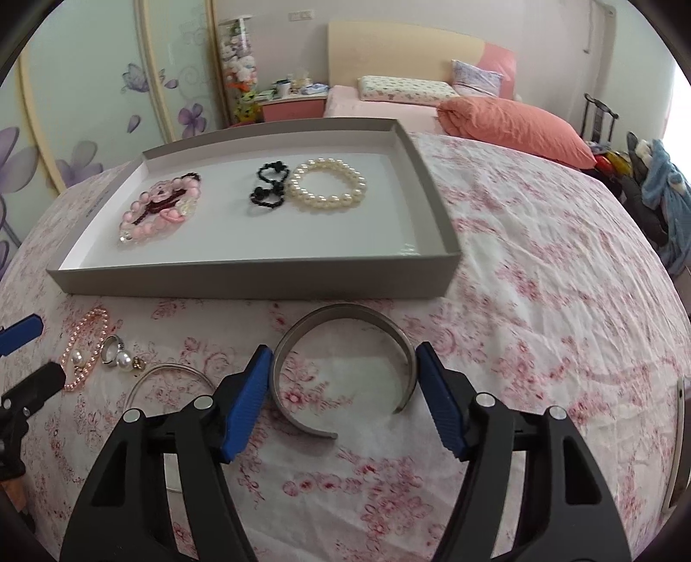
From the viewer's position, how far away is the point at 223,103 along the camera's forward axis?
5.464 feet

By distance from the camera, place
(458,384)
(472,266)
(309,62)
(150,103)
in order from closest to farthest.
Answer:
(458,384), (472,266), (150,103), (309,62)

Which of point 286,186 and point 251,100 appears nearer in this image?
point 286,186

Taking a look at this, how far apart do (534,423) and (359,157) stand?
0.838ft

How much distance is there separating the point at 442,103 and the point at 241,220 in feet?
4.54

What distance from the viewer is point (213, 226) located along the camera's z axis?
186mm

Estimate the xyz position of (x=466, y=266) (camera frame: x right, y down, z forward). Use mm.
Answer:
(78, -9, 159)

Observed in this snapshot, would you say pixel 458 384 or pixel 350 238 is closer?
pixel 458 384

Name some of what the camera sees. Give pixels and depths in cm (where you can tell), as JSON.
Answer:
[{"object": "wide silver cuff", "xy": [341, 311], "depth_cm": 13.5}, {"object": "white pearl bracelet", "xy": [328, 201]}, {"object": "pink bead bracelet", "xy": [143, 231]}, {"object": "pink-flowered cloth", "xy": [540, 268], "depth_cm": 15.8}, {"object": "black hair tie", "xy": [266, 190]}, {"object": "grey tray", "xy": [259, 285], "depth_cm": 13.1}]

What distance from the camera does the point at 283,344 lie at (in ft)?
0.40

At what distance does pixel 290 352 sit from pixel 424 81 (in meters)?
2.07

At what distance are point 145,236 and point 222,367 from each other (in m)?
0.15

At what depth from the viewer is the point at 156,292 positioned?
13.8 cm

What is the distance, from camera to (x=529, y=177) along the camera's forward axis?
9.79 inches

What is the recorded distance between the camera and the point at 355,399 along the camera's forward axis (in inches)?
4.40

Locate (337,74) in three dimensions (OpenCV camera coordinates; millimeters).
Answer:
(-56, -1526, 1540)

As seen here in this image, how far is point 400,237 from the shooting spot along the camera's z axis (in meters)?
0.17

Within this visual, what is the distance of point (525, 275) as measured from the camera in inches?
6.07
